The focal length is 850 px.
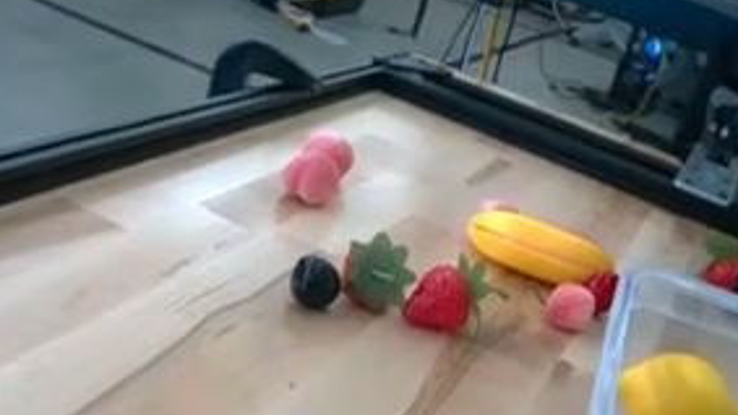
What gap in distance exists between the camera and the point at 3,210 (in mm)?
467

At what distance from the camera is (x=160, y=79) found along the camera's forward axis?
288.8 centimetres

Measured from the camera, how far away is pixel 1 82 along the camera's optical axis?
2549 millimetres

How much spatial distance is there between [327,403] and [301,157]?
234 mm

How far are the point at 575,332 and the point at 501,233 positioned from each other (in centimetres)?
8.5

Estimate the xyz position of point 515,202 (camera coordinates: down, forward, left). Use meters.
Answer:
(-0.003, 0.672, -0.117)

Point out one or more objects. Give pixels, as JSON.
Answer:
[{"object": "yellow lemon", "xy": [676, 398]}]

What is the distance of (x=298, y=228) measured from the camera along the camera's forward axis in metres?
0.53

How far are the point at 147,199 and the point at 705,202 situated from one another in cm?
49.5

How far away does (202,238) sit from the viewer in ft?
1.60

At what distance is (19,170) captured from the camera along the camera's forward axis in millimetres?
480

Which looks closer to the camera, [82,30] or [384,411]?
[384,411]

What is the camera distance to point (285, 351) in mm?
403

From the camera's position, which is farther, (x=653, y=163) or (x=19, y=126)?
(x=19, y=126)

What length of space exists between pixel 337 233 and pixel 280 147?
13.3cm

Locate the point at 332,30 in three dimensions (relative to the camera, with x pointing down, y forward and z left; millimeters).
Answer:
(-761, 3836, 147)

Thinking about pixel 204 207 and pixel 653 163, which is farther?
pixel 653 163

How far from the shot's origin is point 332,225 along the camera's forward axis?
54.5cm
